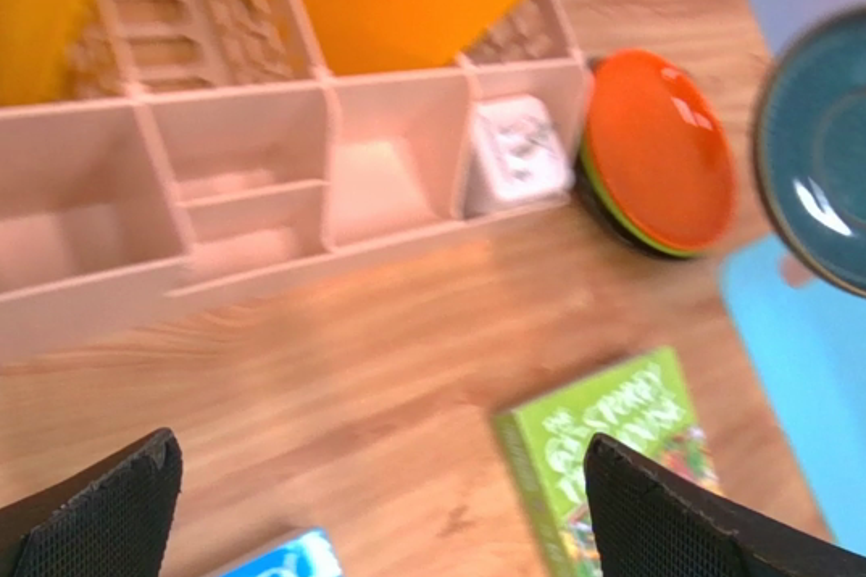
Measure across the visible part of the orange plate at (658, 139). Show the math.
Physical size ≈ 15.0 cm
Opposite edges: (601, 63), (718, 238)
Apparent size = √((718 - 601)² + (238 - 63)²) = 211 px
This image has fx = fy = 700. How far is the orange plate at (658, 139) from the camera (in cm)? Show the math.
Distance = focal length · physical size / apparent size = 700 · 15.0 / 211 = 49.8 cm
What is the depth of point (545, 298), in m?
0.44
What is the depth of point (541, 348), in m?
0.43
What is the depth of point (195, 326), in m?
0.34
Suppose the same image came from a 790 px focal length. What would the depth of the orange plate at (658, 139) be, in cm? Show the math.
Distance = focal length · physical size / apparent size = 790 · 15.0 / 211 = 56.2 cm
